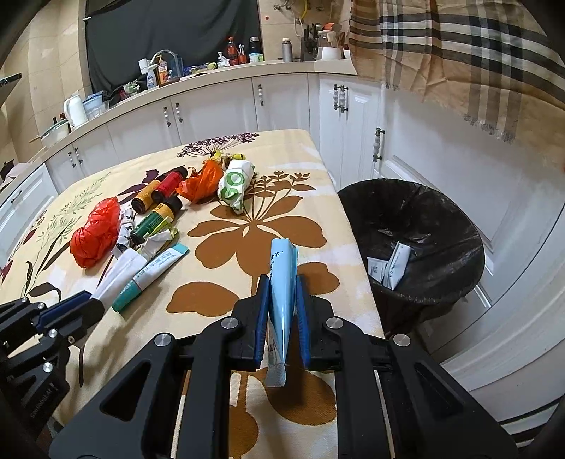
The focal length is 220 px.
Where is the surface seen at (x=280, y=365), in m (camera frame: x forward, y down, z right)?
(0.088, 0.065, -0.002)

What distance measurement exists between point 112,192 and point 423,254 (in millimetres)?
586

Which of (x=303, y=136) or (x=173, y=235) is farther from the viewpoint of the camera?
(x=303, y=136)

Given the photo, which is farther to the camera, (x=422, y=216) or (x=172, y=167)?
(x=422, y=216)

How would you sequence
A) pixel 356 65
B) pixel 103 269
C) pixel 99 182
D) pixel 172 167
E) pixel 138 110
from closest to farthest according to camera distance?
pixel 103 269 → pixel 172 167 → pixel 99 182 → pixel 356 65 → pixel 138 110

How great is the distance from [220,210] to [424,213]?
37.4 centimetres

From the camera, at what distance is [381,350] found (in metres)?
0.067

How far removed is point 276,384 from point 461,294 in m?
0.235

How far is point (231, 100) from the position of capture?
95.6 centimetres

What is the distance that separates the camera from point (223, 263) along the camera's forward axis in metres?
0.169

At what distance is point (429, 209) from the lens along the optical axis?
35.5 cm

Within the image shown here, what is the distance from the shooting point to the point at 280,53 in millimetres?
1200

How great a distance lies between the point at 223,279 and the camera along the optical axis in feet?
0.515

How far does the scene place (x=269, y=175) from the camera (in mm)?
266

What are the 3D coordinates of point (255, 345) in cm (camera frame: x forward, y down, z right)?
(6.9, 4.2, -1.0)

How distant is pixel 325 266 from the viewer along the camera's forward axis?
0.157 meters

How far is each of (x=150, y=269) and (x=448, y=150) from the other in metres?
0.549

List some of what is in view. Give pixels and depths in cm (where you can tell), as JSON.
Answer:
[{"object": "plaid cloth", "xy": [459, 53]}, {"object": "light blue tube", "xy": [283, 279], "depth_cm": 11.3}, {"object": "cluttered counter", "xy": [198, 71]}, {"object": "teal tube", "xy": [148, 275], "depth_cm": 15.3}, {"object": "black-lined trash bin", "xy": [417, 247], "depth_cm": 36.6}]
